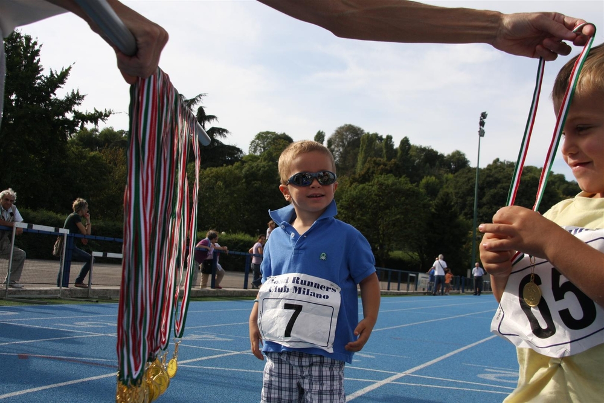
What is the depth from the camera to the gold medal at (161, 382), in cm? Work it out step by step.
Edges: (163, 370), (159, 395)
Physical size across the line of sight ≈ 7.6 cm
Apparent size = √((163 − 159)² + (395 − 370)²) = 25 px
Focal length ≈ 600 px
Depth = focal length × physical size ÷ apparent size = 600 × 7.6 ÷ 25 = 182.4 cm
